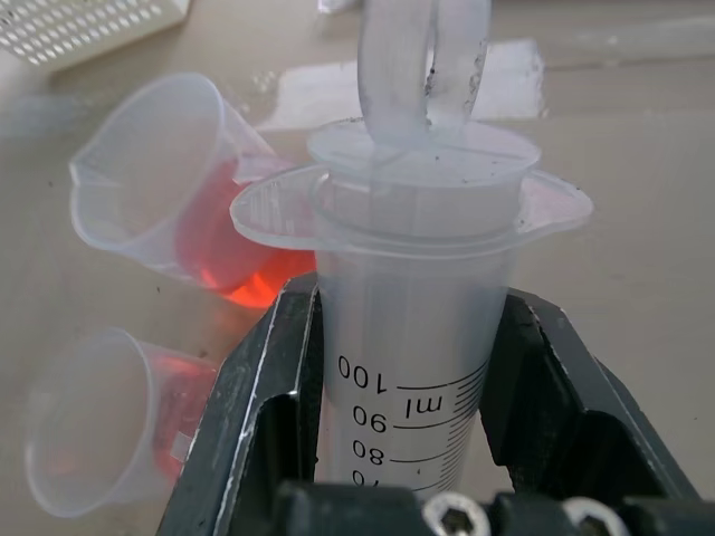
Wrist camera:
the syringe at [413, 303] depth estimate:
6.6 cm
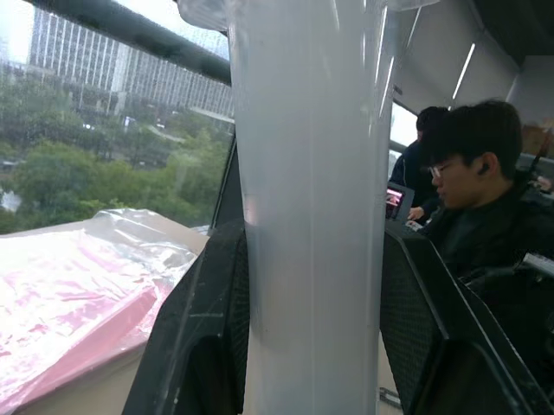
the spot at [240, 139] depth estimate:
7.7 cm
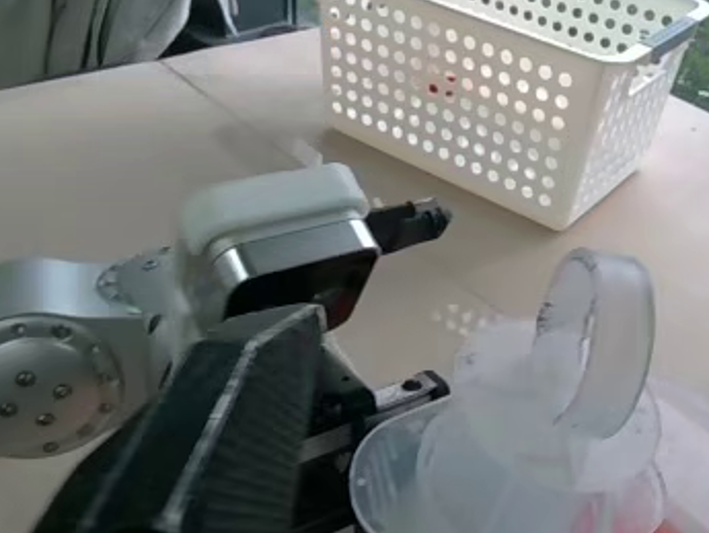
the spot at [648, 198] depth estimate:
57.4 cm
